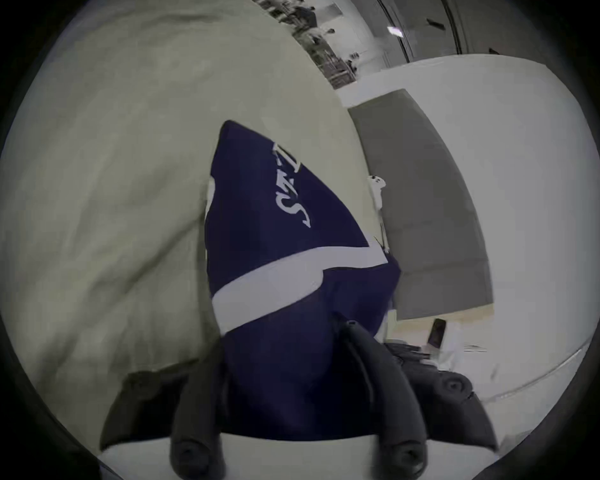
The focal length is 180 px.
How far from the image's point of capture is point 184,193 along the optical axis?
8.5 cm

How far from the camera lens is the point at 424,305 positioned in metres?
0.483

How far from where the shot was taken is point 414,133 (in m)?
0.600

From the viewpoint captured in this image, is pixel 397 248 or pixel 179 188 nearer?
pixel 179 188

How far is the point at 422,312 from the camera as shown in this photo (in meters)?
0.480

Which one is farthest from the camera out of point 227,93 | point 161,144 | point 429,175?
point 429,175

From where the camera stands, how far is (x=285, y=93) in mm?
223

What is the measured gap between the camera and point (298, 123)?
22.7 cm

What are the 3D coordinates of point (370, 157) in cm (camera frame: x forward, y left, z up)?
(72.2, -31.6, 37.3)

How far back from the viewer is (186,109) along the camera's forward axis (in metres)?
0.089

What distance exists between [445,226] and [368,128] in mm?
598

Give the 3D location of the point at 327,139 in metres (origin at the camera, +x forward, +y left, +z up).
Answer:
(0.318, -0.053, 0.198)

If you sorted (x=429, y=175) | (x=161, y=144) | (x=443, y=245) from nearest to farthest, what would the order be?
1. (x=161, y=144)
2. (x=443, y=245)
3. (x=429, y=175)

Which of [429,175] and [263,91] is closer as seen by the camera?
[263,91]

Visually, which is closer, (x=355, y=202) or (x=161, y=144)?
(x=161, y=144)

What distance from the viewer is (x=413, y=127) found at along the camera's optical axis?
604mm

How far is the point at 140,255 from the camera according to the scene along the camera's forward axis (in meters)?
0.060

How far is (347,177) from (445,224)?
42.1cm

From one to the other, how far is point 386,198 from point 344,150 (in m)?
0.341

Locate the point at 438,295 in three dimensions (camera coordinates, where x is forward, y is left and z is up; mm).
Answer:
(456, -448, -177)

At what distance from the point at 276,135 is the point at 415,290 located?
1.985ft

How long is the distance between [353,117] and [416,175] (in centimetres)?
52.6

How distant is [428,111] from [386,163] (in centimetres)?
46.0
